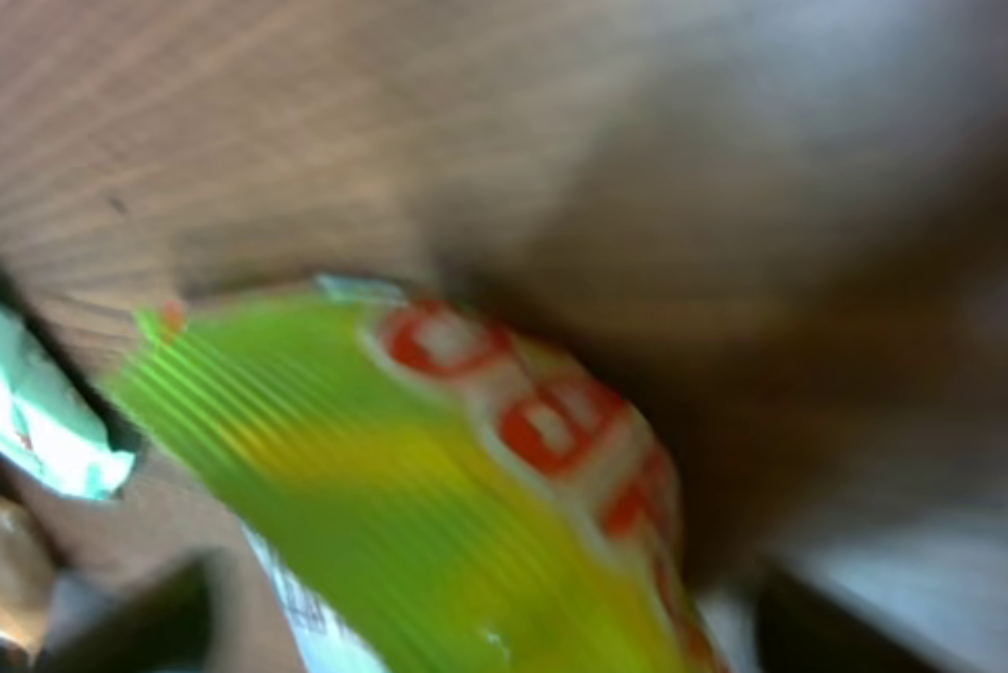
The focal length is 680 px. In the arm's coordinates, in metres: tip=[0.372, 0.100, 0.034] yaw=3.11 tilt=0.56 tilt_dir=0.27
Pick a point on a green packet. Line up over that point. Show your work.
Green packet: at (444, 486)
Spot straight below the gripper: (602, 415)
Gap right in the image: about -0.002 m
Gap up in the image: about 0.022 m (as if seen from straight overhead; perspective puts the point's pixel below the landing spot)
Image right, in the arm's axes = (cos(yaw), sin(yaw)) = (cos(3.11), sin(3.11)) = (-1.000, 0.032)
Image up, in the arm's axes = (-sin(yaw), cos(yaw)) = (-0.032, -1.000)
Move = gap right * image right + gap up * image up = -0.002 * (-1.000, 0.032) + 0.022 * (-0.032, -1.000) = (0.001, -0.022) m
Goal = tip + move = (0.372, 0.100) + (0.001, -0.022) = (0.373, 0.078) m
Distance to move = sqrt(0.001^2 + (-0.022)^2) = 0.022 m
Lined up before the move (within 0.02 m)? 0.022 >= 0.02, so no
